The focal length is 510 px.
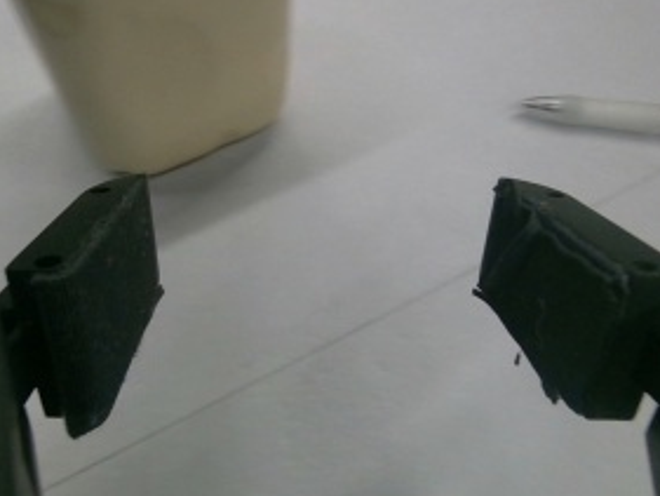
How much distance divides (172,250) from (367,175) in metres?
0.079

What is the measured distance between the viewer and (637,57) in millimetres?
247

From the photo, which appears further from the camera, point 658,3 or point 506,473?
point 658,3

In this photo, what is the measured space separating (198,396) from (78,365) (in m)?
0.077

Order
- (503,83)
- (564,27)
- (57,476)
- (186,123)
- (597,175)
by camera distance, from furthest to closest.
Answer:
(564,27) > (503,83) > (597,175) > (186,123) > (57,476)

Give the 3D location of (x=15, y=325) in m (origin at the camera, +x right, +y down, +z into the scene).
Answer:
(-0.049, 0.012, 0.075)

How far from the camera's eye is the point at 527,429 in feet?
0.502

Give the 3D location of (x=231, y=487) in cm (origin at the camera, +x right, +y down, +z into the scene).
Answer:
(-2.7, 6.6, 13.7)

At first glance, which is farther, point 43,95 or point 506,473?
point 43,95

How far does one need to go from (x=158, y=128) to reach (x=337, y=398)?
105 millimetres

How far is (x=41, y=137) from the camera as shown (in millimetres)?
200

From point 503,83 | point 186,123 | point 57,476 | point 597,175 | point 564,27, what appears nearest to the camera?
point 57,476

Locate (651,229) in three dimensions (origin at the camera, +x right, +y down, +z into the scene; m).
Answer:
(0.116, -0.007, 0.195)

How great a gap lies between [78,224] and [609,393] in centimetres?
9.3

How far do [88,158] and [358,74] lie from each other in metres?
0.121

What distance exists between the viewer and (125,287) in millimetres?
92

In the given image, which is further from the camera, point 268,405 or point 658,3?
point 658,3

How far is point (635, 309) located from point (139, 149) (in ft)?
0.493

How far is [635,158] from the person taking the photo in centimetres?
21.3

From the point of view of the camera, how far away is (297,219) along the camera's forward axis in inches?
7.34

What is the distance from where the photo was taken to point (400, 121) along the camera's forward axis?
0.217m

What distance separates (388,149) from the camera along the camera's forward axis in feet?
0.683

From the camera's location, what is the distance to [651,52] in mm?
250
